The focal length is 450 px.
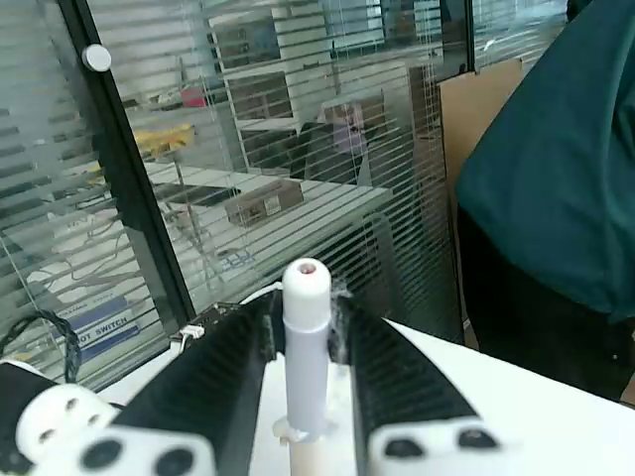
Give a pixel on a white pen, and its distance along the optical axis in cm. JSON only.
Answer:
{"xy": [304, 376], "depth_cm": 14.3}

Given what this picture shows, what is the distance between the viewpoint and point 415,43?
43.06 inches

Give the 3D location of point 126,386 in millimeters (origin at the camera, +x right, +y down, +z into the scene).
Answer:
(-283, 208, 633)

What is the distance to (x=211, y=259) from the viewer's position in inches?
31.95

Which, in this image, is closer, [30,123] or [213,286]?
[30,123]

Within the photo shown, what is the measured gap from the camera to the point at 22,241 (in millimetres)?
587

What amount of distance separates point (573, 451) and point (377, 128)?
2.589 feet

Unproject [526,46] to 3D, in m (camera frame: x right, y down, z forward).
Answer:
(0.643, -0.622, 1.452)

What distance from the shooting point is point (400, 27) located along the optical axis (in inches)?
41.30

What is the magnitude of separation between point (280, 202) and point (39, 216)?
41.8cm

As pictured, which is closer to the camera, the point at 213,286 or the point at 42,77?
the point at 42,77

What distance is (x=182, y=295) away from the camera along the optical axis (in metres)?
0.76

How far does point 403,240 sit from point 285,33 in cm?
59.3

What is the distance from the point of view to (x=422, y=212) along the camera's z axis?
1.22 m

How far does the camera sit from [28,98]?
0.56 m

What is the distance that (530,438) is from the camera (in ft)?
1.49

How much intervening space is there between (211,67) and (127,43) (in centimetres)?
13.7
